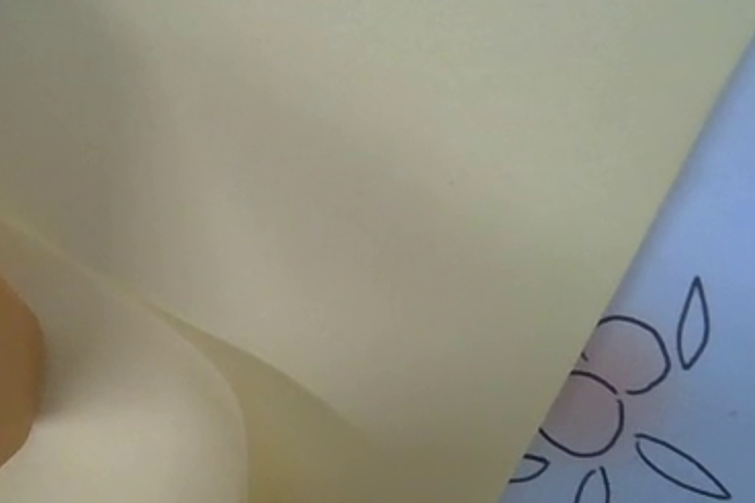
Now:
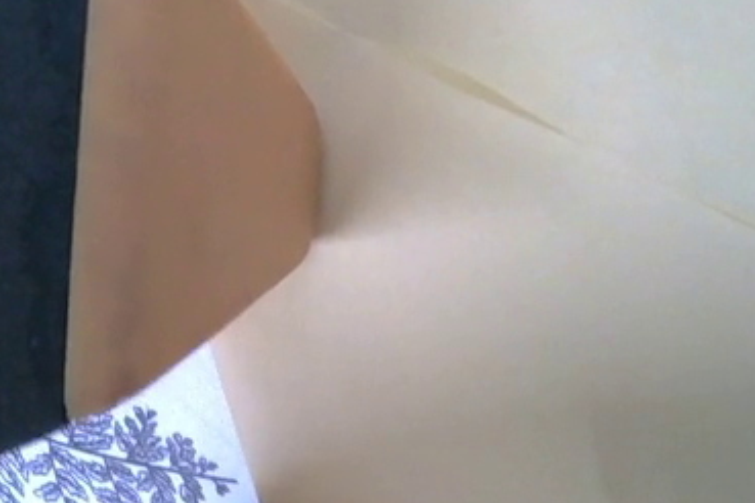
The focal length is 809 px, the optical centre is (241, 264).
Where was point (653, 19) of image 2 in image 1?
[335, 280]
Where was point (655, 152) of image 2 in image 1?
[334, 376]
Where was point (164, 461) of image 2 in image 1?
out of view
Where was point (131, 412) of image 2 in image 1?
out of view
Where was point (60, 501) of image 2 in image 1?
out of view
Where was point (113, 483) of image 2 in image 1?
out of view
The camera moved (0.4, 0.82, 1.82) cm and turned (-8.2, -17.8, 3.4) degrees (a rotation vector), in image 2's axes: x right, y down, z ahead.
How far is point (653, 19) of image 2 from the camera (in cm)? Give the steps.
Match in image 1: (335, 280)
Lens distortion: small
Without the rotation = (335, 280) rotated by (8.2, 17.8, -3.4) degrees = (608, 145)
Shift in y = 145 − 19 = 126 px
Pixels from centre = 145 − 264 = -119 px
Depth = (focal length × move down − pixels from centre × move ahead) ÷ shift = (809 × 0.82 − (-119) × 1.82) ÷ 126 = (663.38 − (-216.58)) ÷ 126 = 879.96 ÷ 126 = 7.0 cm
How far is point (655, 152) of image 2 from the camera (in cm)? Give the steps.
Match in image 1: (334, 376)
Lens distortion: small
Without the rotation = (334, 376) rotated by (8.2, 17.8, -3.4) degrees = (609, 249)
Shift in y = 249 − 152 = 97 px
Pixels from centre = 249 − 264 = -15 px
Depth = (focal length × move down − pixels from centre × move ahead) ÷ shift = (809 × 0.82 − (-15) × 1.82) ÷ 97 = (663.38 − (-27.3)) ÷ 97 = 690.68 ÷ 97 = 7.1 cm
